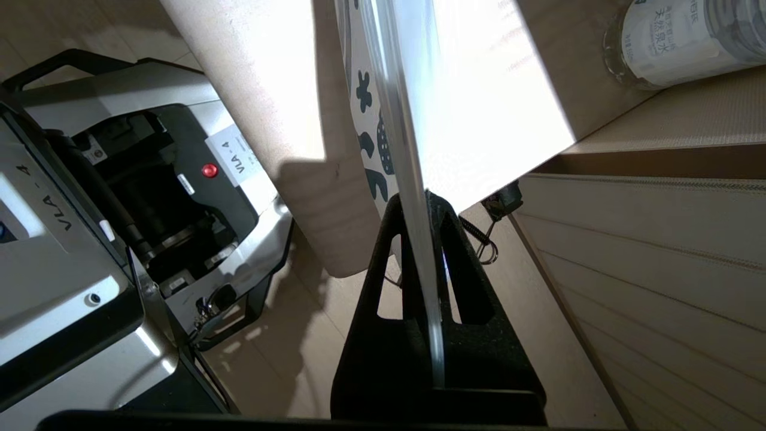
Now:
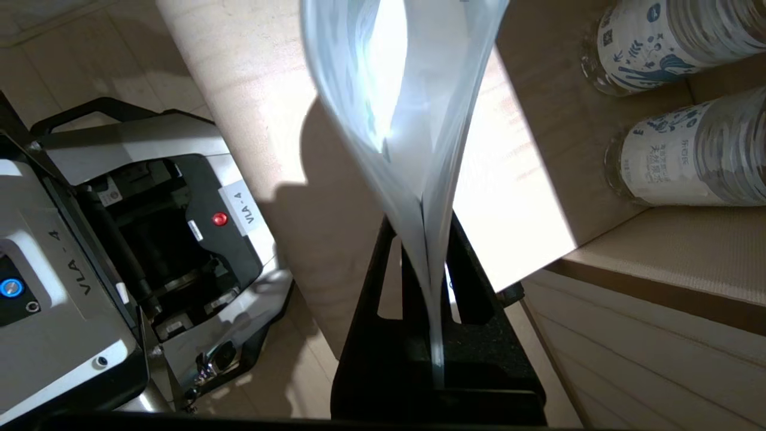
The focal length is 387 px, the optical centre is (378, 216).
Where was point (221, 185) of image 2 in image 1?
[207, 135]
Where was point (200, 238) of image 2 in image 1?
[191, 192]
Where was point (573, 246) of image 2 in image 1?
[572, 141]
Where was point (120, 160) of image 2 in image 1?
[98, 115]
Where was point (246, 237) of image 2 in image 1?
[239, 187]
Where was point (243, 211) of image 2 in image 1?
[233, 160]
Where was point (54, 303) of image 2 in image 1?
[30, 234]
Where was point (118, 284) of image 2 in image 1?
[102, 221]
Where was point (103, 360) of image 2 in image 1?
[95, 297]
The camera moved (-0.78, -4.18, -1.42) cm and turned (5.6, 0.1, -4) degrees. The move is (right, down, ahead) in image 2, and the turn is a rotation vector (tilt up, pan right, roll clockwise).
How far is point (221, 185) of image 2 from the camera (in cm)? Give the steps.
Same point in image 1: (207, 135)
Lens distortion: small
Without the rotation = (207, 135) rotated by (-5.6, -0.1, 4) degrees = (214, 162)
Disparity in y = 162 - 185 = -23 px
Pixels from centre = 162 - 216 = -54 px
Depth = (focal length · move down - pixels from centre · move ahead) / disparity = (387 · (-4.18) - (-54) · (-1.42)) / (-23) = (-1617.66 - 76.68) / (-23) = -1694.34 / (-23) = 73.7 cm
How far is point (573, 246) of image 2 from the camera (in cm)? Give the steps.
Same point in image 1: (572, 141)
Lens distortion: small
Without the rotation = (572, 141) rotated by (-5.6, -0.1, 4) degrees = (572, 193)
Disparity in y = 193 - 246 = -53 px
Pixels from centre = 193 - 216 = -23 px
Depth = (focal length · move down - pixels from centre · move ahead) / disparity = (387 · (-4.18) - (-23) · (-1.42)) / (-53) = (-1617.66 - 32.66) / (-53) = -1650.32 / (-53) = 31.1 cm
